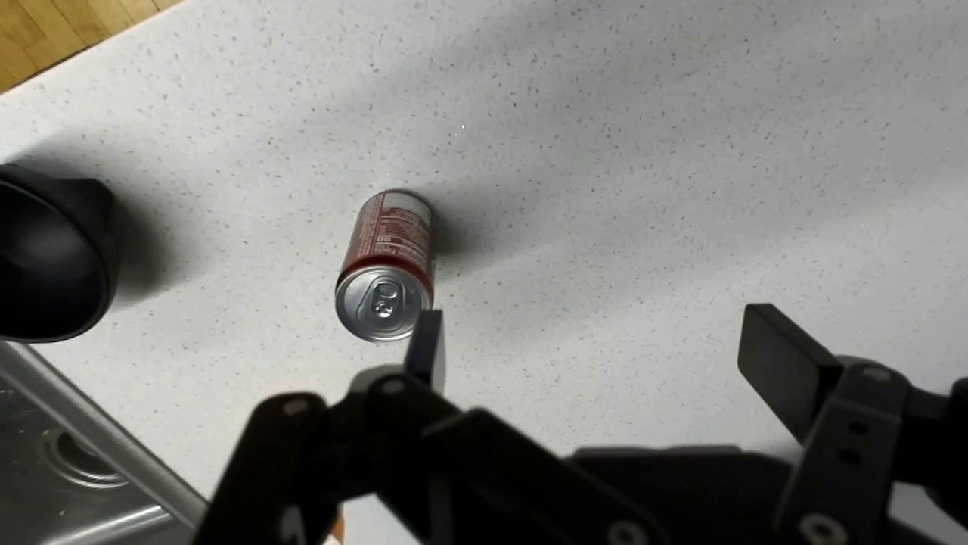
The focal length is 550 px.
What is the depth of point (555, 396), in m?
0.499
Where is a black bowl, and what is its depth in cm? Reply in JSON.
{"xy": [58, 244], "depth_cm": 37.3}
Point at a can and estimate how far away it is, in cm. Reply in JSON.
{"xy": [384, 282], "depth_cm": 30.9}
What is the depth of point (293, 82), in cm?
34.0
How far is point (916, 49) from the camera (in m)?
0.351
